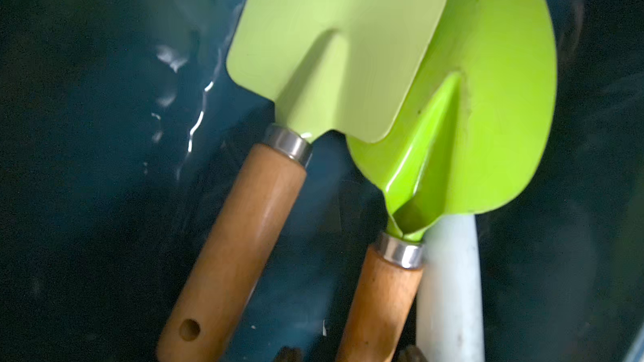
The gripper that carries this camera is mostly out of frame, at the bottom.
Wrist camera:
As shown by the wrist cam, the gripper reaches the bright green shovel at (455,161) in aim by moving up.
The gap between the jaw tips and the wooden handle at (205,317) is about 2 in.
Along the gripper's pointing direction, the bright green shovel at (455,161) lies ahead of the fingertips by 1 in.
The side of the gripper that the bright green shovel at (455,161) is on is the right.
